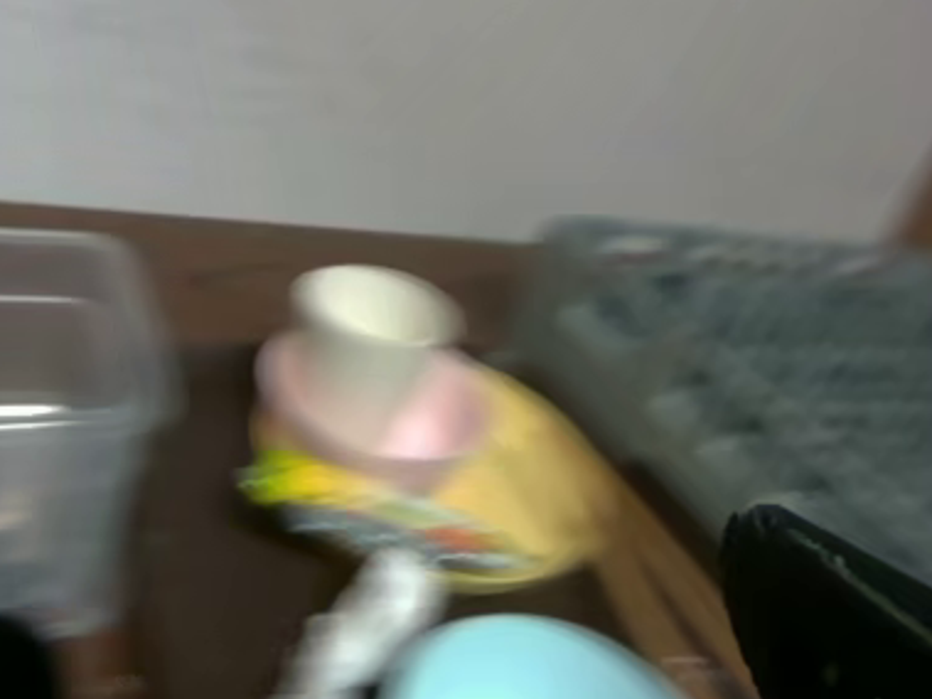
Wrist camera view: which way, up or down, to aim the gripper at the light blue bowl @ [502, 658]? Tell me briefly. Down, in the image.
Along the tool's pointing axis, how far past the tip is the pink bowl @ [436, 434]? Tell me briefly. The pink bowl @ [436, 434]: 262 millimeters.
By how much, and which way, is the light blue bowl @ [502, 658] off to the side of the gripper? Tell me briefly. 59 millimeters right, more or less.
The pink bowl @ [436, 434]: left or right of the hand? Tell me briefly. Confirmed: right.
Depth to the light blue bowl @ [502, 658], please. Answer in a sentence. The depth is 311 millimeters.
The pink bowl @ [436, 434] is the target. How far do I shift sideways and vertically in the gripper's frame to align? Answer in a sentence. Move the gripper 43 millimeters right and 188 millimeters down.
